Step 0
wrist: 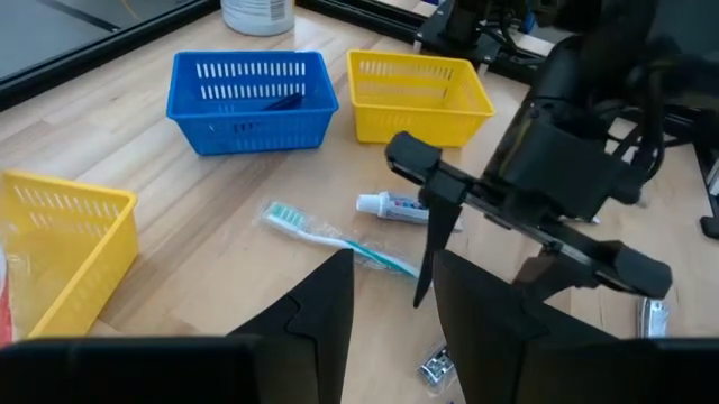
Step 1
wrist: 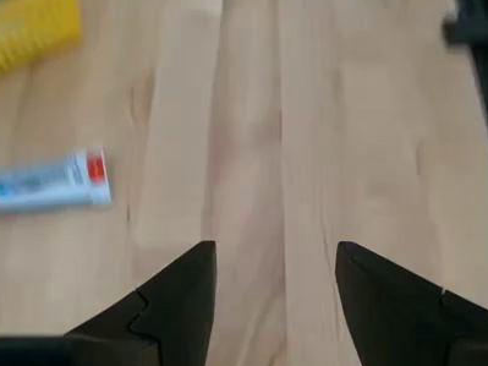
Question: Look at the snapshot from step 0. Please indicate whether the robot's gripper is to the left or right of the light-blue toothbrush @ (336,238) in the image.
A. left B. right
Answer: B.

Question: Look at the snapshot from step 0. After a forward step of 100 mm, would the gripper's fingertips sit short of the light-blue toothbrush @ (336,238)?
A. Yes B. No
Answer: A.

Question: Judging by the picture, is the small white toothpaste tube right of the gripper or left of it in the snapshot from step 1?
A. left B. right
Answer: A.

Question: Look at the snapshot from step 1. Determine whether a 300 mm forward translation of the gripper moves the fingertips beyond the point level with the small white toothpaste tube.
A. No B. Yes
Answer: B.

